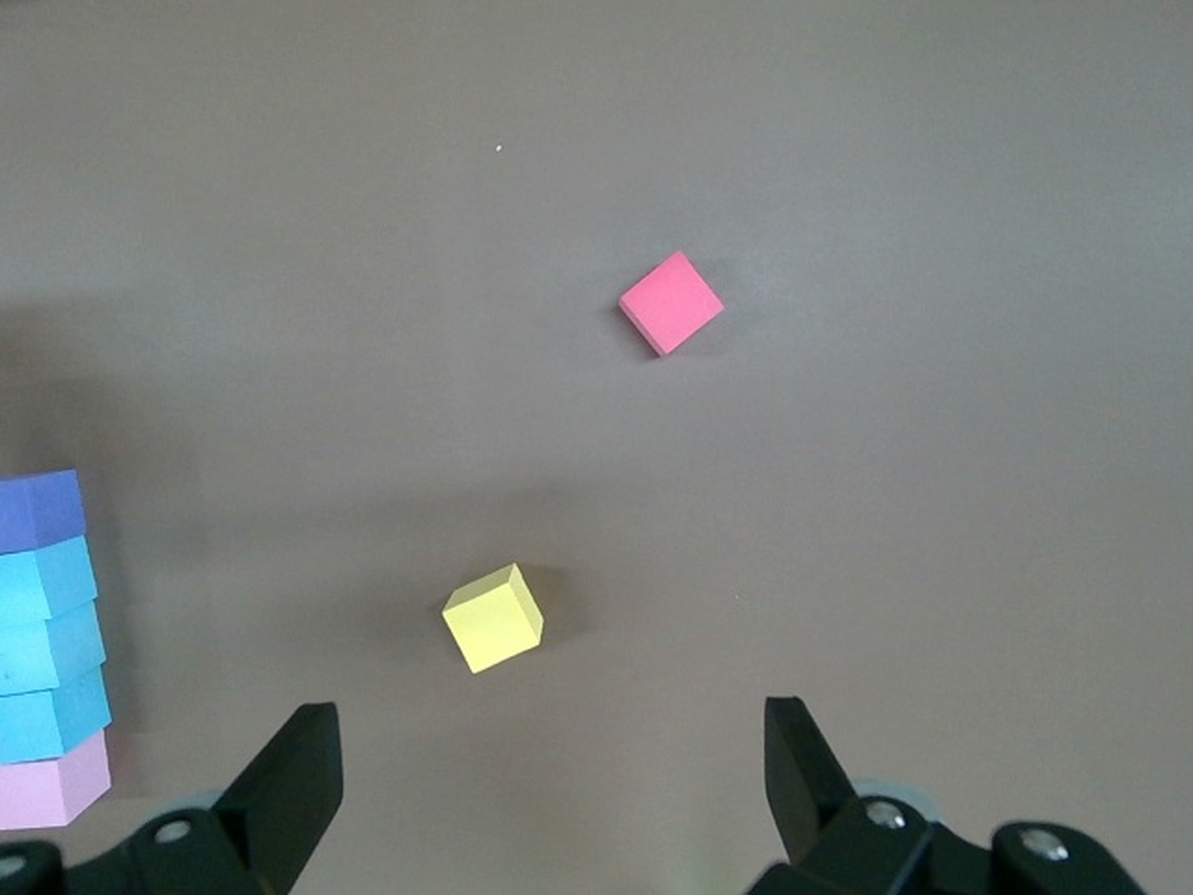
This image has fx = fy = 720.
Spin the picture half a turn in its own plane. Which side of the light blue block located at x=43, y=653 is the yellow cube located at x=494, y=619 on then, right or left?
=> left
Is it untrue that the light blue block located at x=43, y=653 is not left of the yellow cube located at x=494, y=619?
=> yes
